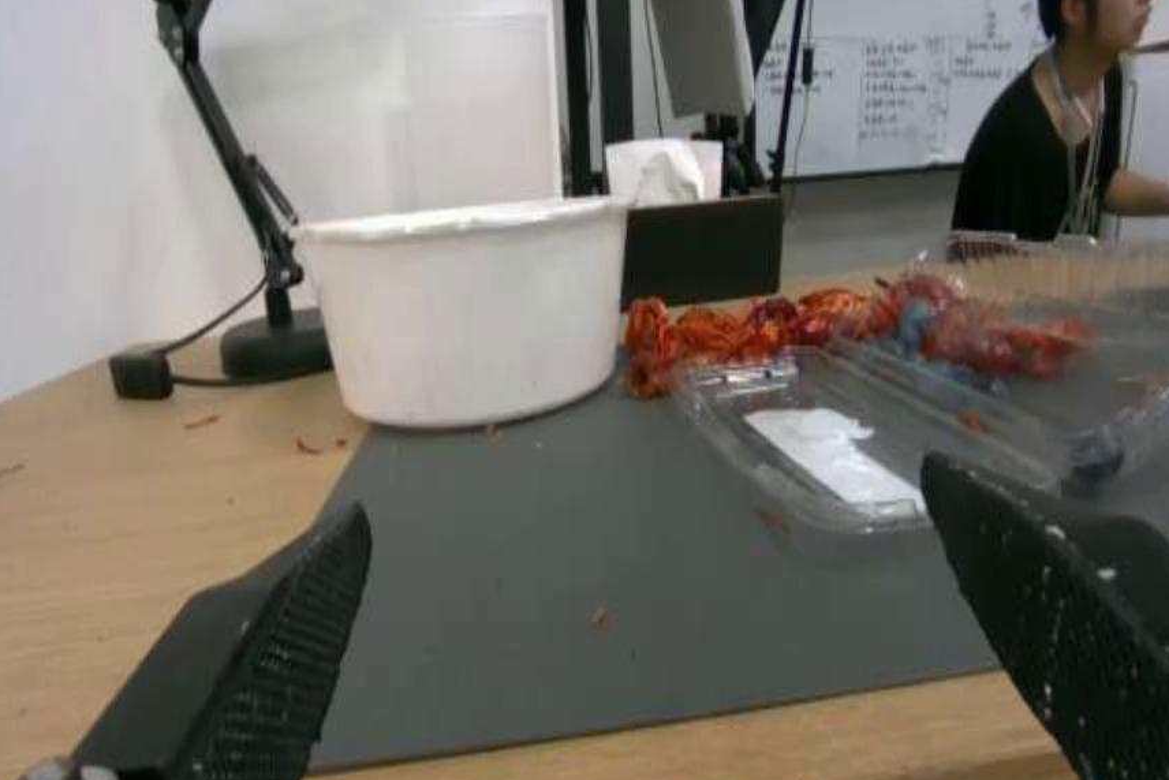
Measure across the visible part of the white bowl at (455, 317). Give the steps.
Physical span ≈ 18.5 cm
Edge pixels: (326, 330), (619, 301)
Apparent span = √((619 − 326)² + (330 − 301)²) = 294 px
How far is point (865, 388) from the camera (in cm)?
38.7
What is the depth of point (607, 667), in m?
0.20
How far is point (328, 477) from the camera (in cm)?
36.0
